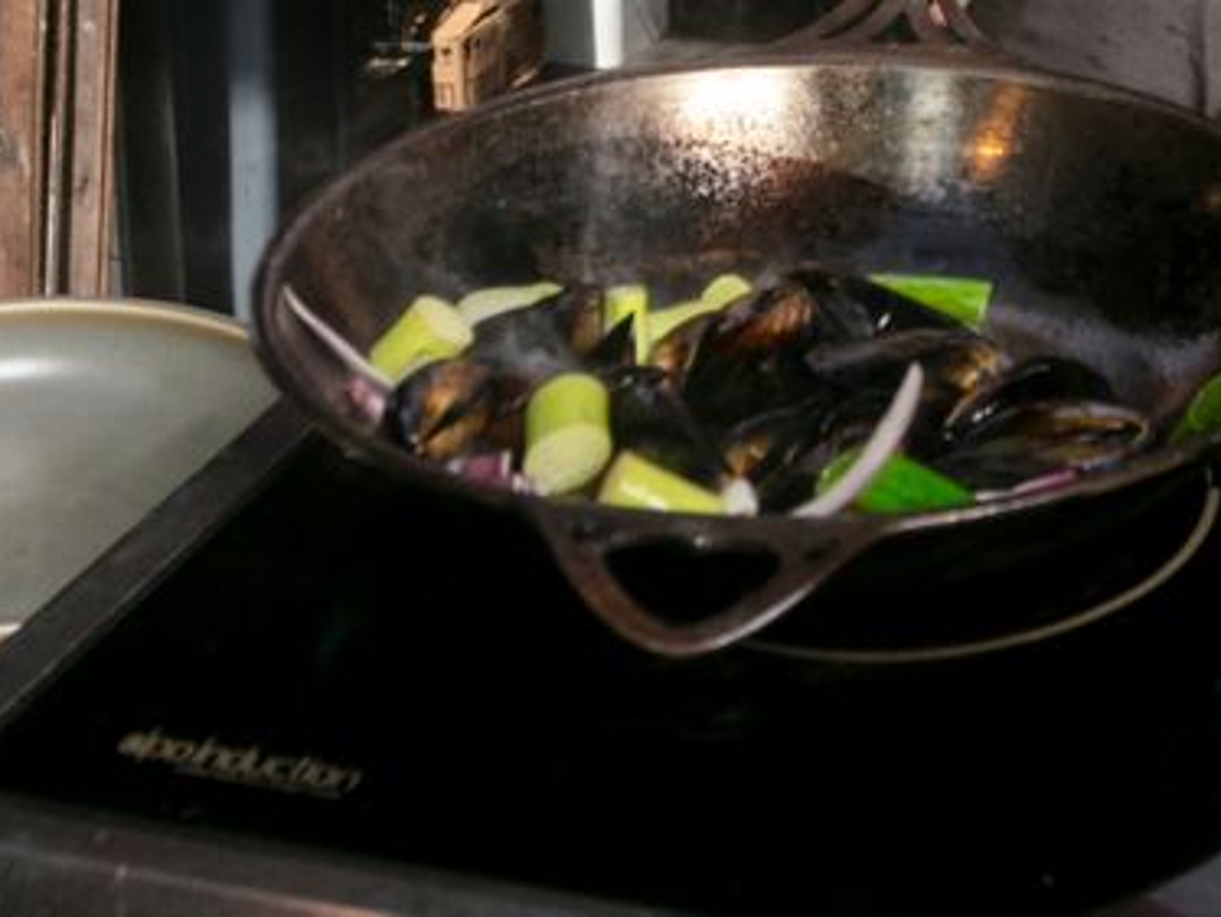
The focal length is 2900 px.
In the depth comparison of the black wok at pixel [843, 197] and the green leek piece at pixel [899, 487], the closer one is the green leek piece.
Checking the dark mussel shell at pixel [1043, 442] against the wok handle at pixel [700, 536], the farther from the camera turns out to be the dark mussel shell.
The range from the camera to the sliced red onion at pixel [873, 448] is 85.0 cm.
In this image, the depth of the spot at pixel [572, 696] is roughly 85.8 cm.
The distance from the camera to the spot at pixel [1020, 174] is 104.3 cm.
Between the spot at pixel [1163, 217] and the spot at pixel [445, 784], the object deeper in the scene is the spot at pixel [1163, 217].
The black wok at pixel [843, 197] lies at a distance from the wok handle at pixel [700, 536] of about 33.2 cm.
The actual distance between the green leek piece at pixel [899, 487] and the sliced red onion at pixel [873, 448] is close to 2.5 cm.
